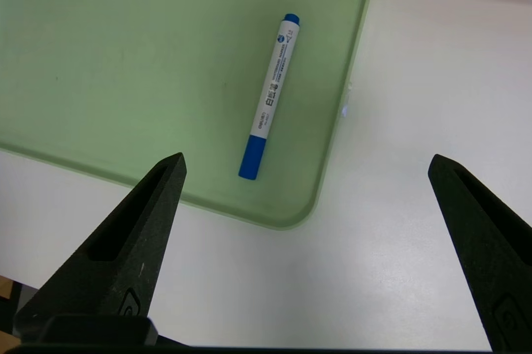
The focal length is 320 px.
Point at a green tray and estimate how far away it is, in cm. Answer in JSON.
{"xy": [116, 82], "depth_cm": 31.5}
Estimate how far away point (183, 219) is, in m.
0.310
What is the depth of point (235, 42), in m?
0.291
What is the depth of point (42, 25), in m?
0.328
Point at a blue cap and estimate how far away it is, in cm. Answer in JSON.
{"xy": [248, 171], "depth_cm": 28.2}
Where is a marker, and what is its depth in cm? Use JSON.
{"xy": [289, 25], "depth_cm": 26.6}
